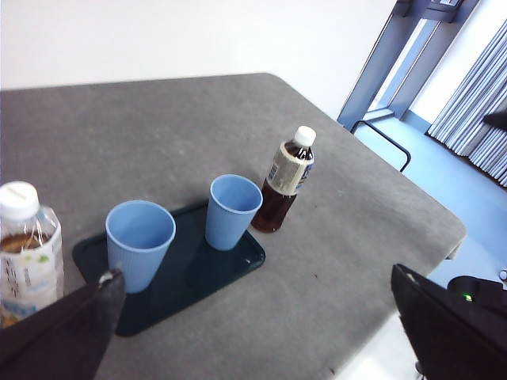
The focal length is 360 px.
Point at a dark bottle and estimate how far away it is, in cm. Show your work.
Pixel: (287, 180)
Endpoints: (268, 172), (300, 186)
Size in the image = sqrt((300 - 268)^2 + (186 - 172)^2) = 35 px
True size: about 5.7 cm
Depth = focal length * true size / size in the image = 360 * 5.7 / 35 = 58.6 cm
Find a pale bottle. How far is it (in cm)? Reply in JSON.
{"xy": [28, 252], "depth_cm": 31.6}
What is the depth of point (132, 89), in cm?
88.8
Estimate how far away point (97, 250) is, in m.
0.534
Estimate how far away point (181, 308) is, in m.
0.509
